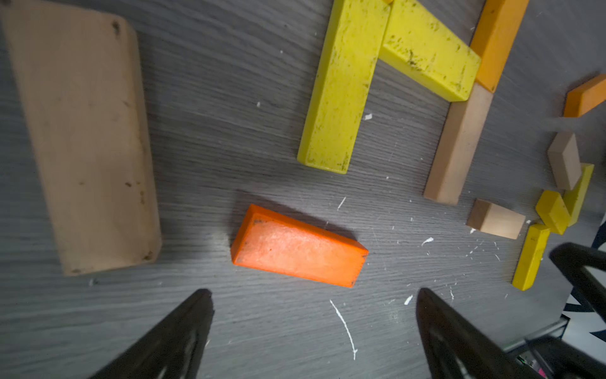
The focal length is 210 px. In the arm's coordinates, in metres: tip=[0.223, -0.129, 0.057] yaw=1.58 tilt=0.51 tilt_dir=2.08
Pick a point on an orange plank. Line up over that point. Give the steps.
Orange plank: at (297, 246)
Going straight down, the gripper lands at: (285, 265)
Offset right in the image ≈ 0.007 m
Offset up in the image ≈ 0.009 m
Image right, in the arm's axes = (cos(yaw), sin(yaw)) = (cos(1.58), sin(1.58)) = (-0.009, 1.000)
Image up, in the arm's axes = (-sin(yaw), cos(yaw)) = (-1.000, -0.009)
Move = offset right * image right + offset up * image up = 0.007 * (-0.009, 1.000) + 0.009 * (-1.000, -0.009) = (-0.009, 0.007) m
Target = tip + move = (0.223, -0.129) + (-0.009, 0.007) = (0.214, -0.122) m
Length of the move = sqrt((-0.009)^2 + 0.007^2) = 0.011 m
Lined up before the move (within 0.02 m)? 0.011 < 0.02, so yes
